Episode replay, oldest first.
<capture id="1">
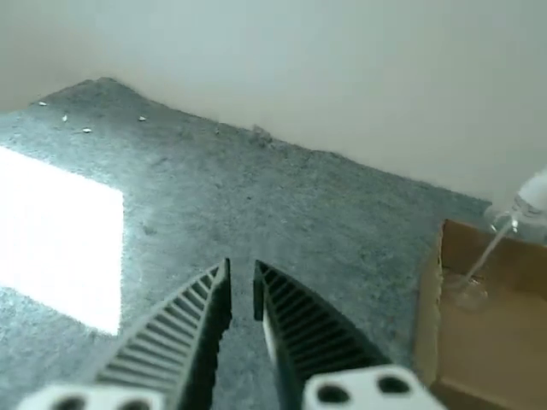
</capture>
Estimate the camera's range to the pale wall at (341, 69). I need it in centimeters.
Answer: Somewhere near 48.6 cm.
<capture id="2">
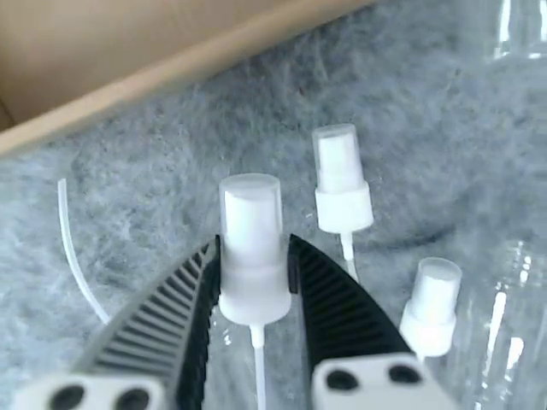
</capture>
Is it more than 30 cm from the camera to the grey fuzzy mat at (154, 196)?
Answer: No
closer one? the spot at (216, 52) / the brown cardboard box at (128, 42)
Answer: the spot at (216, 52)
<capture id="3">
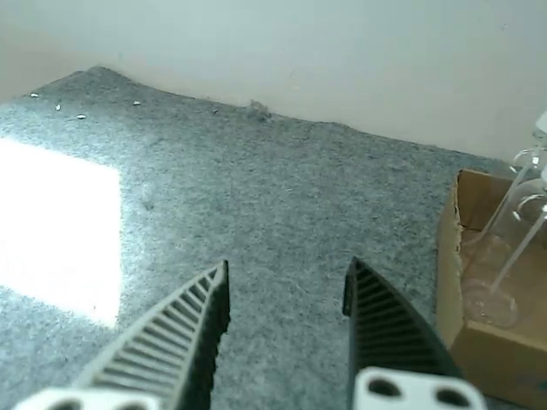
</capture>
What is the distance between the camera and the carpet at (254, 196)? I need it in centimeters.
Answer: I'd estimate 36.7 cm.
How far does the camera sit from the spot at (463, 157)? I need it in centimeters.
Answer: 44.7 cm or so.
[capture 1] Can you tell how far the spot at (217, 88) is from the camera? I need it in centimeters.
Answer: It's 57.6 cm away.
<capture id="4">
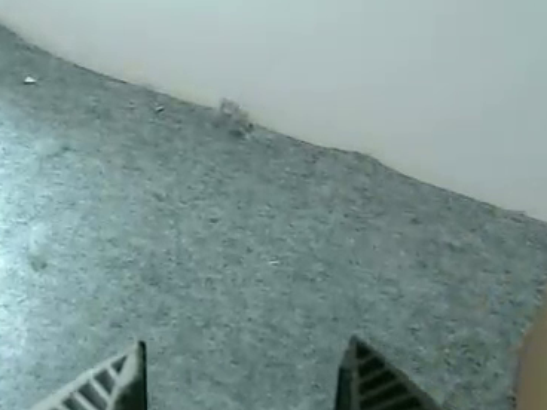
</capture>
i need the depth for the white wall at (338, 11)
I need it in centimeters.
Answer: That's 46.4 cm.
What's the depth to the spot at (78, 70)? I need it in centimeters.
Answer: Close to 54.6 cm.
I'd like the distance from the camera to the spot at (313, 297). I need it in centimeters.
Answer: It's about 36.2 cm away.
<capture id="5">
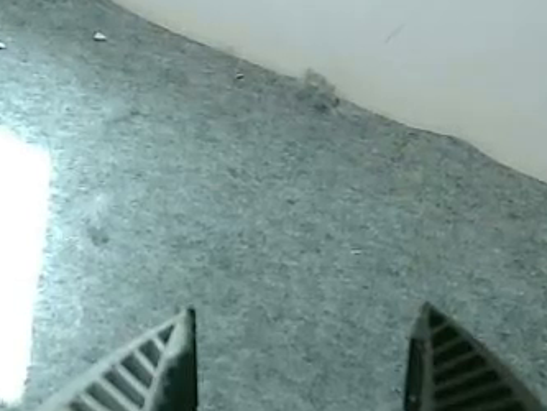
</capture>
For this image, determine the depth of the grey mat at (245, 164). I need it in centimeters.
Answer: 43.2 cm from the camera.
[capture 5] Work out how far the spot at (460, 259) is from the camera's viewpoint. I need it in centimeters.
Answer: Depth: 39.6 cm.
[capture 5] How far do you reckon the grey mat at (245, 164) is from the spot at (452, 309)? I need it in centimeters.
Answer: The distance is about 14.6 cm.
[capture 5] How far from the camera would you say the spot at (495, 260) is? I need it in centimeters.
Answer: About 40.0 cm.
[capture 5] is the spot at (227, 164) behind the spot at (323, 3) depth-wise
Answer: No
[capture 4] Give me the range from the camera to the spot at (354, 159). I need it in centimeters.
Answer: The camera is 49.6 cm from the spot at (354, 159).
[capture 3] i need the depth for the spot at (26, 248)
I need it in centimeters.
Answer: 30.0 cm.
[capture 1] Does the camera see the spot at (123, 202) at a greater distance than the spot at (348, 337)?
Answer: Yes
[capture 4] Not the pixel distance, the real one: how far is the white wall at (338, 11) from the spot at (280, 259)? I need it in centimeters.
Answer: 18.3 cm
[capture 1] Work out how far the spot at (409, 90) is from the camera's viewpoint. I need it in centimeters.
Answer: Maybe 46.9 cm.
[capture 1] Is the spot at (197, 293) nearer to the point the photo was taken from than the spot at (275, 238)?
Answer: Yes
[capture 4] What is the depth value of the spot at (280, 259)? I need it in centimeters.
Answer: The depth is 38.5 cm.
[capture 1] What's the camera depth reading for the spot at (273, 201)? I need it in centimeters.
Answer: That's 46.1 cm.
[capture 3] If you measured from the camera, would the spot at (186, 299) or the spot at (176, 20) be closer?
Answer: The spot at (186, 299) is nearer the lens.
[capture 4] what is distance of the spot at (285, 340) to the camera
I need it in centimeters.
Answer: Looks like 33.0 cm.
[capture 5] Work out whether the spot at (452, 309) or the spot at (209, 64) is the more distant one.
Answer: The spot at (209, 64) is more distant.
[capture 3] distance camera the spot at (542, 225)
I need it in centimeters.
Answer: Depth: 21.6 cm.
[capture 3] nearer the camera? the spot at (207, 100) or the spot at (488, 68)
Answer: The spot at (488, 68), I think.
